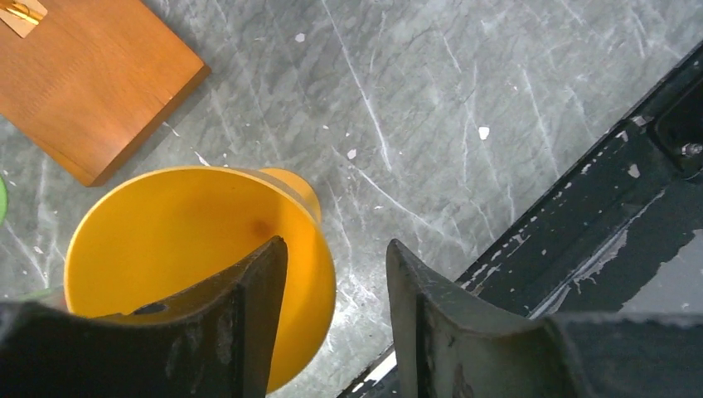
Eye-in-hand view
How far is the spot at <543, 272> to the spot at <260, 347>? Measure in cm. -> 26.0 centimeters.
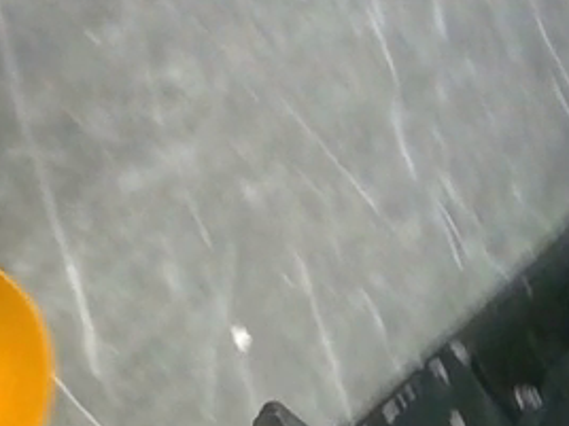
How far is the spot at <251, 257> to the spot at <378, 130>? Measure in cm. -> 11.9 centimeters.
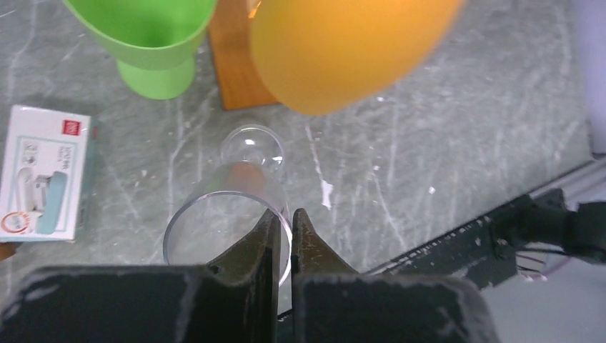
How far is the spot at <485, 256> to the spot at <117, 95>? Measure in cm. -> 57.1 centimeters.
